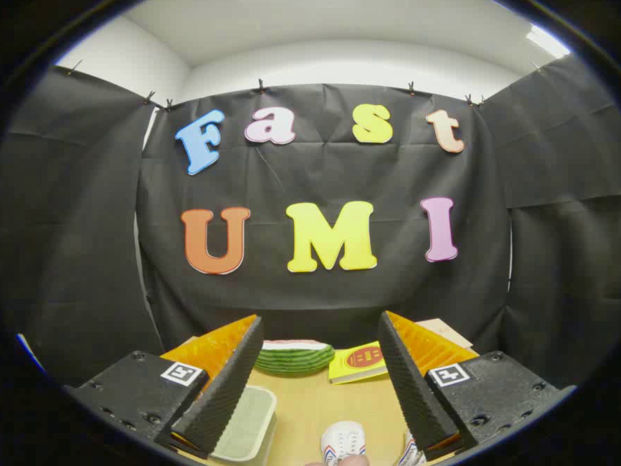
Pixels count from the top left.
distance camera the watermelon slice at (295, 357)
(Unit: cm)
Answer: 57.5 centimetres
How much distance separates the camera from the yellow book at (358, 362)? (Unit: cm)
Answer: 58.2 centimetres
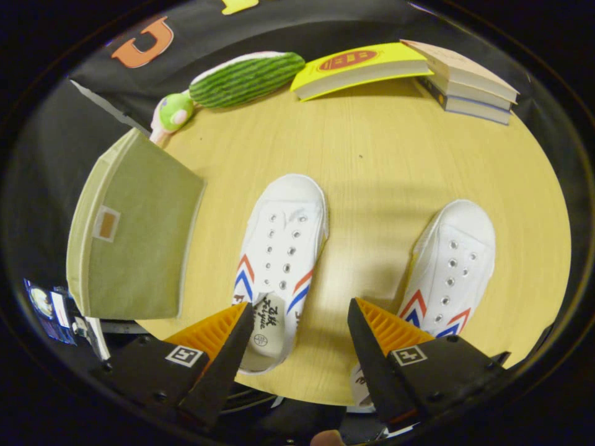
distance camera pixel (336, 362)
(Unit: cm)
Answer: 16.7 centimetres
How much distance separates the camera from pixel (193, 140)? (Unit: cm)
Answer: 41.1 centimetres
